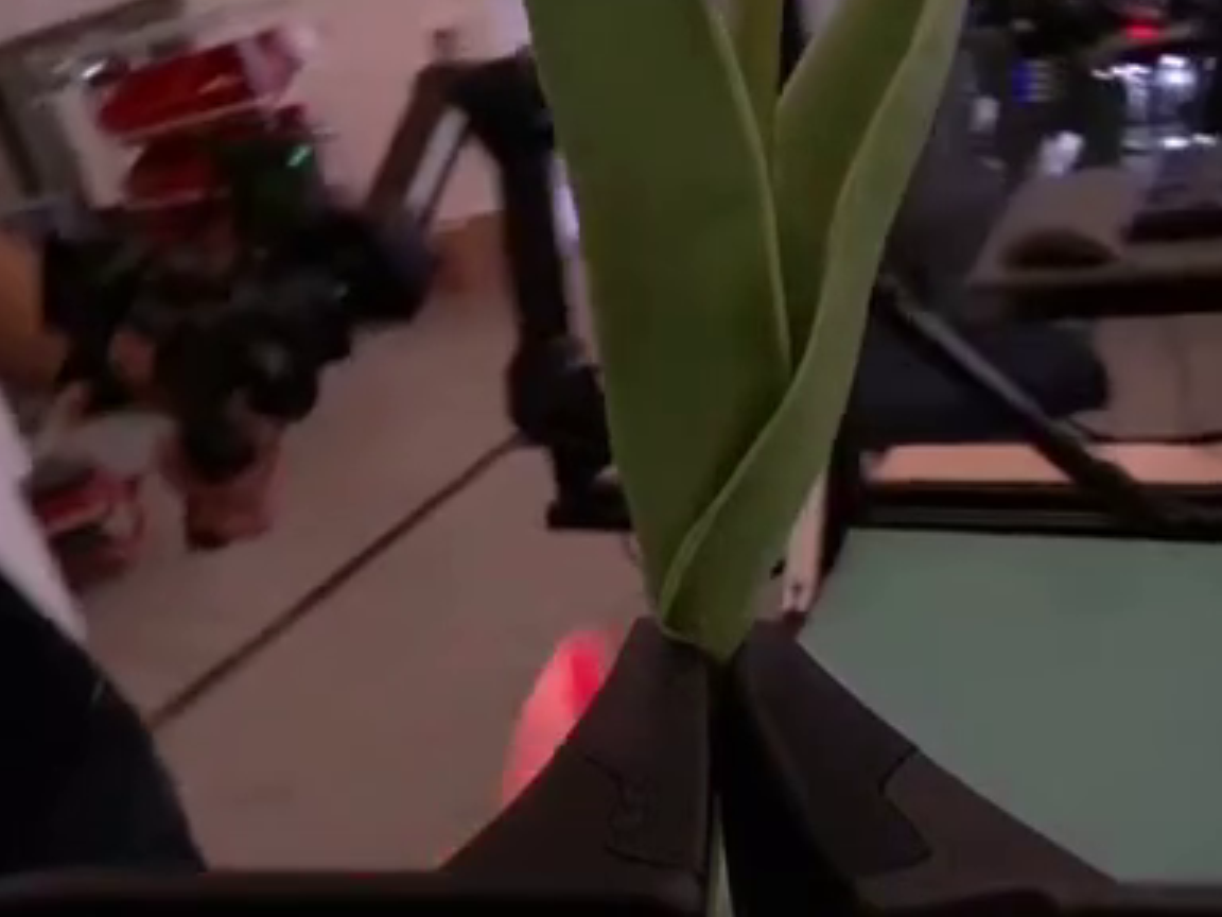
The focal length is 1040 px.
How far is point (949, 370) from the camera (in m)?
0.752
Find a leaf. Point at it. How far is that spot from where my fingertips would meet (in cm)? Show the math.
Where the fingertips would meet: at (715, 661), depth ≈ 10.9 cm
Leaf: at (657, 138), depth ≈ 9.6 cm
Ahead = object depth - fingertip depth = 9.6 - 10.9 = -1.3 cm
Right of the fingertips ≈ -0.7 cm
Down from the fingertips ≈ -5.1 cm
Distance = sqrt(ahead^2 + right^2 + down^2) = sqrt((-1.3)^2 + (-0.7)^2 + (-5.1)^2) = 5.3 cm
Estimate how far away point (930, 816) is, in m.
0.065
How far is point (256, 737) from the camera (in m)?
2.361
